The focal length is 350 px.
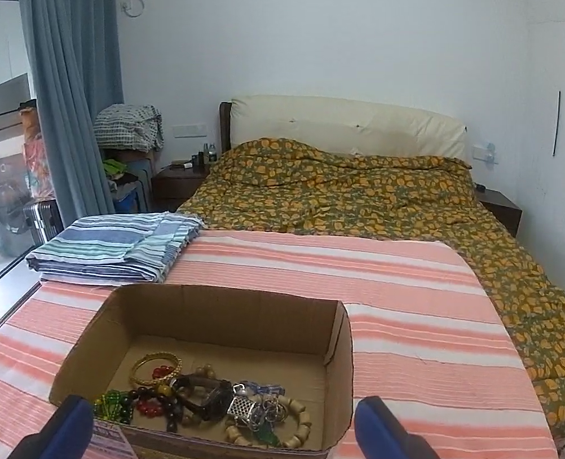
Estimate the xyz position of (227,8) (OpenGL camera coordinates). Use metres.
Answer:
(-0.305, 1.630, -2.127)

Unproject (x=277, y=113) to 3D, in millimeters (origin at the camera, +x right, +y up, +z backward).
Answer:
(-14, 792, -2279)

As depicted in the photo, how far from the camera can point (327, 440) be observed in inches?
11.92

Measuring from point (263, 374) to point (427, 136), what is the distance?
88.63 inches

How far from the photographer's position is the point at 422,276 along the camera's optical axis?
63.8cm

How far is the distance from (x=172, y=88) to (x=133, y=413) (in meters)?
2.53

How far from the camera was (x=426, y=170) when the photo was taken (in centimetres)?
213.8

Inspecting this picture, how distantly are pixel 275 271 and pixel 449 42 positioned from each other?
2425mm

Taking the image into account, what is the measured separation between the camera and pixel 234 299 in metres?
0.41

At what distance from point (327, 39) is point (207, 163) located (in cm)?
130.8

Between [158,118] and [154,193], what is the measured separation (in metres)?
0.59

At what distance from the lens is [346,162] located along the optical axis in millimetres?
2192

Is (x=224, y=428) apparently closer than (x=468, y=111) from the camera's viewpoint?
Yes

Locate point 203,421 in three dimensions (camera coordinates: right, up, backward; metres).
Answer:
(-0.083, -0.210, -0.332)

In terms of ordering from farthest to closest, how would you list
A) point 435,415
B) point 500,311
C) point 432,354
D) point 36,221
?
point 36,221
point 500,311
point 432,354
point 435,415

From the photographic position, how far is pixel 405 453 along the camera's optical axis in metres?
0.08

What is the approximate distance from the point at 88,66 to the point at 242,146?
4.066 ft

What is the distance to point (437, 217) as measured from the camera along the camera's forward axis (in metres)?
1.75

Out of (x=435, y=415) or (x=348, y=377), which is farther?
(x=435, y=415)

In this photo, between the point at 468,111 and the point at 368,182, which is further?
the point at 468,111

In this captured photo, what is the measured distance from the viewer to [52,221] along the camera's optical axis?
5.423 ft

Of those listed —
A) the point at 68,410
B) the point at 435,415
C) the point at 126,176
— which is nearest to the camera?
the point at 68,410

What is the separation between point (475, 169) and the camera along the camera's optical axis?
2400 mm
